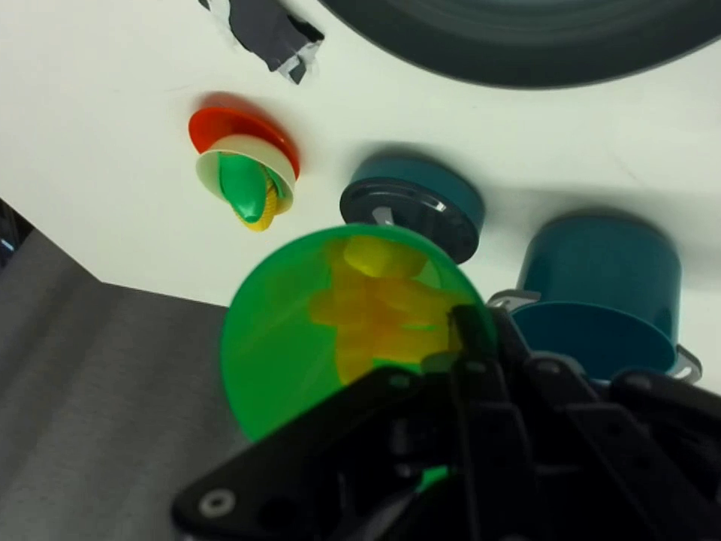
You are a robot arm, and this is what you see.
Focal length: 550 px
i need the depth for the point at (71, 391)
Answer in feet. A rough figure will do.
Answer:
4
How far from the camera would you say the point at (144, 351) is, in feet? A rough figure will do.
Answer:
4
does the point at (529, 362) sit further than 0.6 ft away from the lens
Answer:
no
Which of the point at (387, 129) and the point at (141, 365) is at the front, depth-wise?
Answer:
point at (387, 129)
